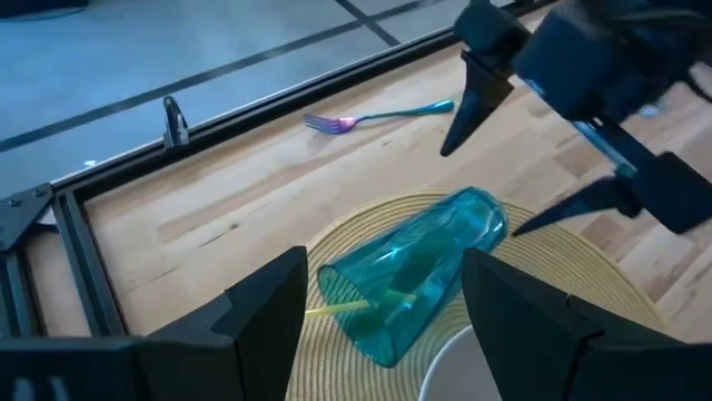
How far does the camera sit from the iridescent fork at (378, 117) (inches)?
18.7 inches

